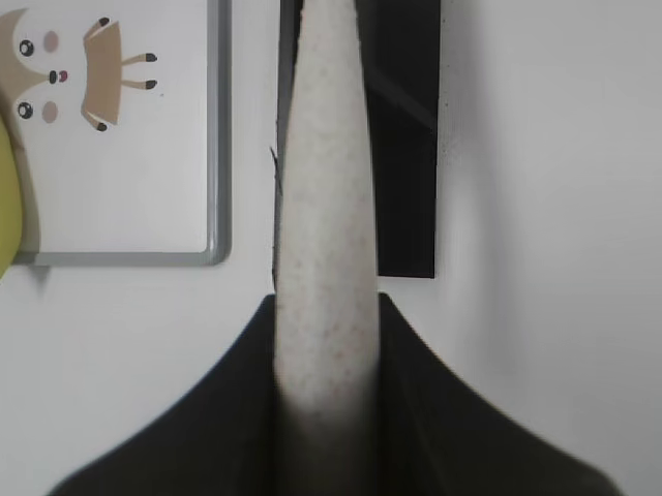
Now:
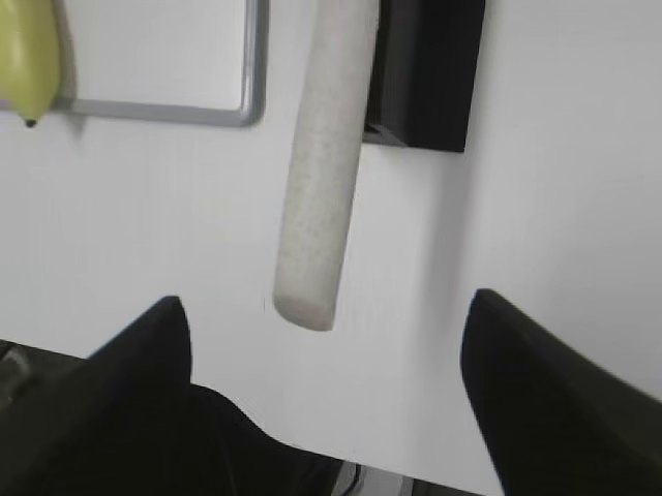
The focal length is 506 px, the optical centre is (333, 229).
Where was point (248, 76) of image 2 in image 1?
[213, 218]
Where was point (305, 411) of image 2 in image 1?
out of view
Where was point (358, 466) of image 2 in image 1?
out of view
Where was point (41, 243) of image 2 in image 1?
[7, 401]
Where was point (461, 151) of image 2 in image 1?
[432, 277]
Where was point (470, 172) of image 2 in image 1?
[444, 295]
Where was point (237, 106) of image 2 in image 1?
[203, 249]
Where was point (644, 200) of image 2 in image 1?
[622, 313]
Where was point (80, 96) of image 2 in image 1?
[43, 249]
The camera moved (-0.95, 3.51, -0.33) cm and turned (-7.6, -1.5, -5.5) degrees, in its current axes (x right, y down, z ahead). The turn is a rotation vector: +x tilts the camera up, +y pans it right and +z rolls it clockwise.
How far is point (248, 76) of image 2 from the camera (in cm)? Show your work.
In image 1: (213, 218)
Lens distortion: small
Without the rotation = (213, 218) rotated by (7.6, 1.5, 5.5) degrees = (230, 140)
Shift in y = 140 − 76 = 64 px
Pixels from centre = 140 − 229 = -89 px
Depth = (focal length × move down − pixels from centre × move ahead) / shift = (506 × 3.51 − (-89) × (-0.33)) / 64 = (1776.06 − 29.37) / 64 = 1746.69 / 64 = 27.3 cm
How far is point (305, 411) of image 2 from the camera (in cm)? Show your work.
In image 1: out of view, so can't triangulate
Depth by eye ≈ 30.4 cm
